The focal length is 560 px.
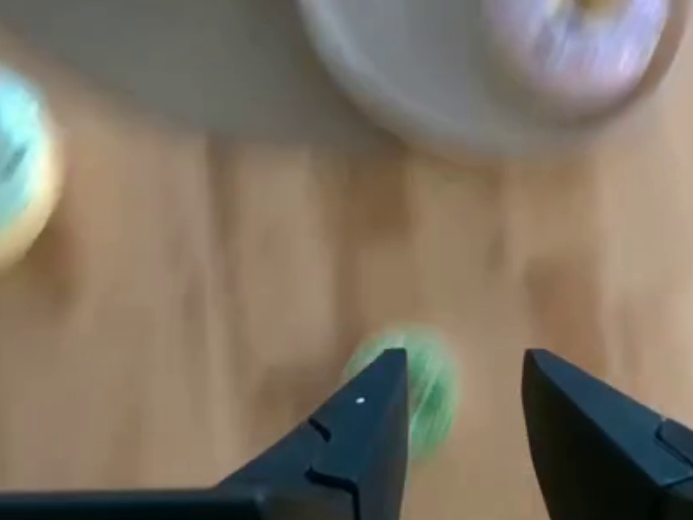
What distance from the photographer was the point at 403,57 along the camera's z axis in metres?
0.255

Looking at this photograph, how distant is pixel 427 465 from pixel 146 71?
0.697ft

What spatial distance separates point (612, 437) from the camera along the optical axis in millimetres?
65

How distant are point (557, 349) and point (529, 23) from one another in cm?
14.2

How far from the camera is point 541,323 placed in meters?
0.248

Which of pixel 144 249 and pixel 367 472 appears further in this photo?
pixel 144 249

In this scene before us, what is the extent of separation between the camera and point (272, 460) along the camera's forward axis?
0.210 ft

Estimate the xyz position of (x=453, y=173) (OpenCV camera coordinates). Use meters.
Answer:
(0.050, -0.040, 0.258)

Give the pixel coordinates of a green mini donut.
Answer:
(415, 386)

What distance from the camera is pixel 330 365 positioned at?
243 mm

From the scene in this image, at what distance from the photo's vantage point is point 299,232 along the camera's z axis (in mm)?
252

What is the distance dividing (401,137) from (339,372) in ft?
0.361

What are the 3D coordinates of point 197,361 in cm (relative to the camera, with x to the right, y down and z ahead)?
(-6.1, 4.3, 24.2)

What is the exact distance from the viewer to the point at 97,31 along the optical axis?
0.264m

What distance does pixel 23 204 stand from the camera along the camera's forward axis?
22.1 centimetres

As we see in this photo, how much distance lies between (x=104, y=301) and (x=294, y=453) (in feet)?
0.665

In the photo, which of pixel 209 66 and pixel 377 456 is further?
pixel 209 66
